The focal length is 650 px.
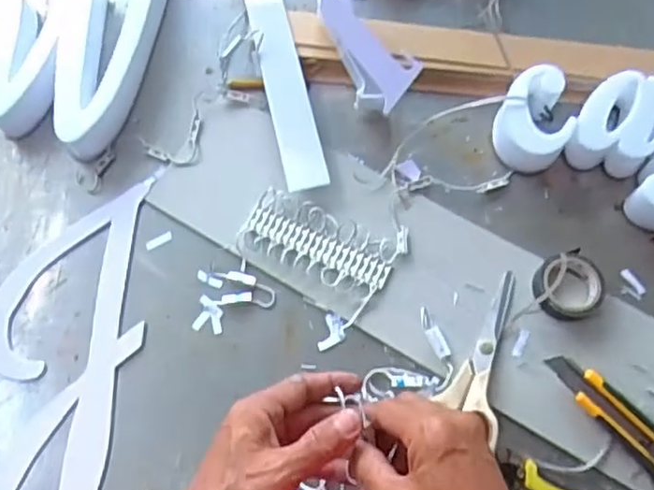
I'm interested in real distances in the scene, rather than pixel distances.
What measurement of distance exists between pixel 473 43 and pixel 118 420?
475 mm

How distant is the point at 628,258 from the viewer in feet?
1.96

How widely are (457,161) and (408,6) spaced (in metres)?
0.19

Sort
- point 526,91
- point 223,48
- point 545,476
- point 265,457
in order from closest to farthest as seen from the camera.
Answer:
1. point 265,457
2. point 545,476
3. point 526,91
4. point 223,48

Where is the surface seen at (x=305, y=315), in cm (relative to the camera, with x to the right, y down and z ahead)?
(-1.9, 6.3, 58.3)

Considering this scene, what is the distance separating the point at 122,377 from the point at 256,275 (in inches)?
5.76

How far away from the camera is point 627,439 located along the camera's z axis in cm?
53.6

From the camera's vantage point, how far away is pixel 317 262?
589 mm

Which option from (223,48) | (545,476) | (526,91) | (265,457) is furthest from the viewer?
(223,48)

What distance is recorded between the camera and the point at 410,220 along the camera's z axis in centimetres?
60.7

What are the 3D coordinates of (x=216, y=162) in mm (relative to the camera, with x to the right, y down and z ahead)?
(-107, -80, 624)

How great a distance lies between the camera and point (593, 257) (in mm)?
597

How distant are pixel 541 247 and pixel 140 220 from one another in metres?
0.37

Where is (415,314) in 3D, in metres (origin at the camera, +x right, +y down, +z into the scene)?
(0.077, 0.060, 0.575)

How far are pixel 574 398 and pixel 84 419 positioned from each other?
40.9 centimetres

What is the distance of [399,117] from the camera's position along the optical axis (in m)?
0.66

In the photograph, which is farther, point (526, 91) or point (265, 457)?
point (526, 91)

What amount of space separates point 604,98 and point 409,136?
180mm

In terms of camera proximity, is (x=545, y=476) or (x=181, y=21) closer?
(x=545, y=476)

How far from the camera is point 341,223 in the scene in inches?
23.57

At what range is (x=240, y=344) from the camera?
1.888 feet

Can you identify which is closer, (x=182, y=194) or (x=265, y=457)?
(x=265, y=457)

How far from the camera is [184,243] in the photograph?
0.60m
